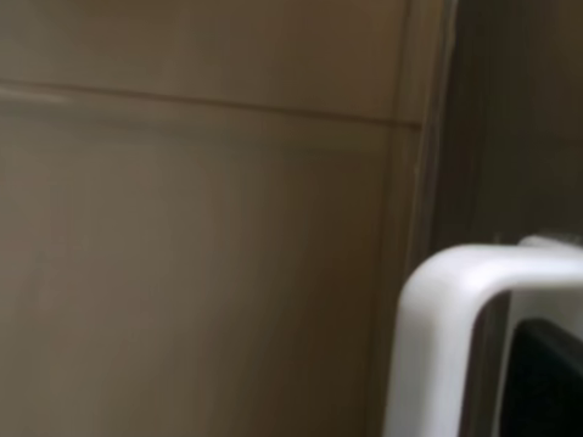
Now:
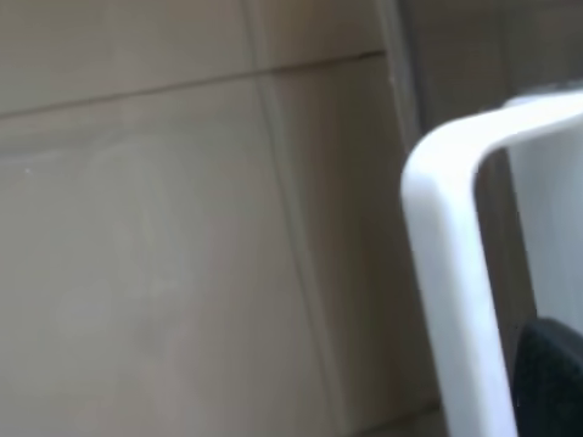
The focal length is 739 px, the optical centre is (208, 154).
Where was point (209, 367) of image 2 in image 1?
[271, 376]
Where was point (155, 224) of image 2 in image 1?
[265, 231]
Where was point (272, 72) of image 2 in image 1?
[411, 123]
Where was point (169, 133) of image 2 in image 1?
[305, 151]
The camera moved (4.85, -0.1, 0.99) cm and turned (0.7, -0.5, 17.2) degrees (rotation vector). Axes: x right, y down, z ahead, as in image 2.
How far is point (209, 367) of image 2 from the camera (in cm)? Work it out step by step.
Match in image 1: (271, 376)
Lens distortion: small
With the camera's turn undone = (271, 376) rotated by (-0.7, 0.5, -17.2) degrees = (342, 356)
Parallax in x = 342 - 209 = 133 px
Pixels from centre = 342 - 208 = 134 px
Depth = (focal length * move right - pixels from centre * move ahead) / parallax = (739 * 4.85 - 134 * 0.99) / 133 = (3584.15 - 132.66) / 133 = 3451.49 / 133 = 26.0 cm
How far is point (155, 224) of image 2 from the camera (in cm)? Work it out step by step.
Match in image 1: (265, 231)
Lens distortion: small
With the camera's turn undone = (265, 231) rotated by (-0.7, 0.5, -17.2) degrees = (293, 219)
Parallax in x = 293 - 155 = 138 px
Pixels from centre = 293 - 208 = 85 px
Depth = (focal length * move right - pixels from centre * move ahead) / parallax = (739 * 4.85 - 85 * 0.99) / 138 = (3584.15 - 84.15) / 138 = 3500 / 138 = 25.4 cm
